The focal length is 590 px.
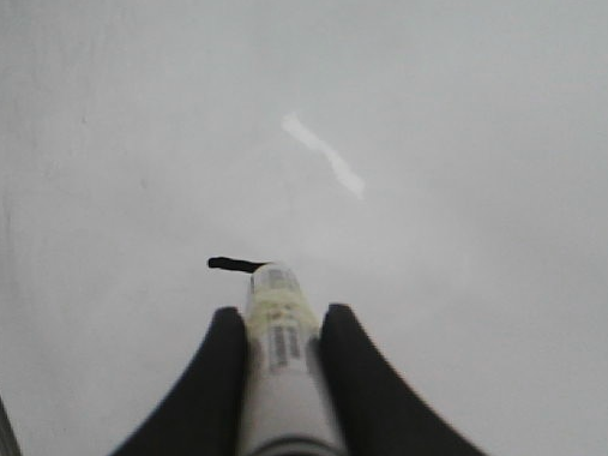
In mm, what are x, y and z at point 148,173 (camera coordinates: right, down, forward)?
(-66, -23, 247)

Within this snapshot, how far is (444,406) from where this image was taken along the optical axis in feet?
0.696

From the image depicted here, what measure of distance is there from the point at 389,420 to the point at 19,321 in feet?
0.649

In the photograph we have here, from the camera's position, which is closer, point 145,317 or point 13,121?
point 145,317

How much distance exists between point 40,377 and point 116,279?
45 millimetres

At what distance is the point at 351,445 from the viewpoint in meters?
0.074

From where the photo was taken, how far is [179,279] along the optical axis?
23.8cm

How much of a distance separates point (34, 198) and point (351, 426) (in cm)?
21.4

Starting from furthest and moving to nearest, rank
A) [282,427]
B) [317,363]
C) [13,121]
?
[13,121]
[317,363]
[282,427]

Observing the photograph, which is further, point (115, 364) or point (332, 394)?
point (115, 364)

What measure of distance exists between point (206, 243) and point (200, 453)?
17.4cm

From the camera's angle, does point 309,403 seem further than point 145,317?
No

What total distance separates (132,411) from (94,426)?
0.014m

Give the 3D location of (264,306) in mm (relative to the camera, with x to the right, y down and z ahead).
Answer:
(-8, 16, 118)

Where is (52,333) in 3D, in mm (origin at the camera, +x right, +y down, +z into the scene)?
(-99, 41, 231)

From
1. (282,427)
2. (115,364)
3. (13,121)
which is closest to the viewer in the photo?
(282,427)

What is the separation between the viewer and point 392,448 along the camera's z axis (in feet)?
0.232

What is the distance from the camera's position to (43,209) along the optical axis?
248 millimetres

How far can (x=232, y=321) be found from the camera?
0.108 m

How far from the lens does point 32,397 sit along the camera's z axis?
221mm

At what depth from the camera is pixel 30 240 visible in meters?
0.244

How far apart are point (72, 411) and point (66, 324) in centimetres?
3.3

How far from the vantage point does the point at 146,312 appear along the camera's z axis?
9.27 inches
